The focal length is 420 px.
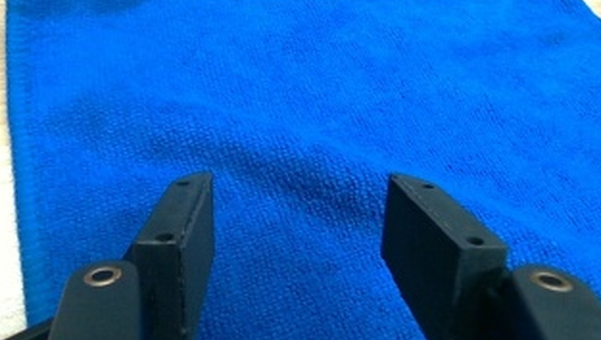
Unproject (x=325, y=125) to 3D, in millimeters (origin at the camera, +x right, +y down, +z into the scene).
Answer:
(9, -17, 161)

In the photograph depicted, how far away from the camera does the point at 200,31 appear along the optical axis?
0.167 metres

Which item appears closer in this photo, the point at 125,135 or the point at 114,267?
the point at 114,267

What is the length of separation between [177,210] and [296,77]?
103 mm

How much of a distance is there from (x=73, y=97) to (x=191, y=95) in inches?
1.57

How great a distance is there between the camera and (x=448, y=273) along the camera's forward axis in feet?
0.245

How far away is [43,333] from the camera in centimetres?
6.0

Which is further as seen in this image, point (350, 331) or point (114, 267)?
point (350, 331)

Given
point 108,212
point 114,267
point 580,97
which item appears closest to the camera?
point 114,267

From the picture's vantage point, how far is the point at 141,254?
67 millimetres

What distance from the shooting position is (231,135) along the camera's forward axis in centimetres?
13.9

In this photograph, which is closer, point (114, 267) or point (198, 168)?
point (114, 267)

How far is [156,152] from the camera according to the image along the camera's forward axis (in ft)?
0.441

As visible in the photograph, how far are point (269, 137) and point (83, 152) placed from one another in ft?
0.202

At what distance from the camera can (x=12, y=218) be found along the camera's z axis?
0.116 meters

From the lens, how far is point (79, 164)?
127 millimetres

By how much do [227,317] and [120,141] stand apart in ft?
0.220

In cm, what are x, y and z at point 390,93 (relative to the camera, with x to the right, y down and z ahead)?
(3.7, -3.2, 17.9)

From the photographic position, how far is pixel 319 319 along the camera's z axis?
0.399 feet

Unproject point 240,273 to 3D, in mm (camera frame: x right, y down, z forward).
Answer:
(-18, 31, 123)

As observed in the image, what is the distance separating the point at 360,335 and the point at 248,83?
0.098 meters

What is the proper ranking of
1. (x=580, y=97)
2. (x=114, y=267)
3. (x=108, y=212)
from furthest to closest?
(x=580, y=97), (x=108, y=212), (x=114, y=267)

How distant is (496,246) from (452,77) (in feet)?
0.459
